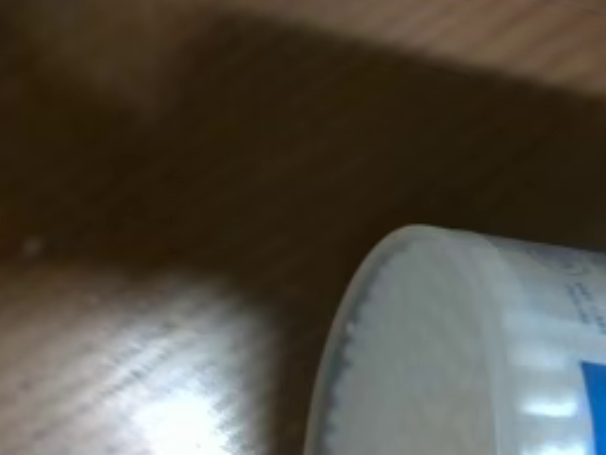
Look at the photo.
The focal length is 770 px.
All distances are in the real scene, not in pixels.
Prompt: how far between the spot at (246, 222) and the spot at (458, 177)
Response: 0.041 metres

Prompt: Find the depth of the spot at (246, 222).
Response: 0.137 metres

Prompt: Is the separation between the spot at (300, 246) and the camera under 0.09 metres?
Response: No

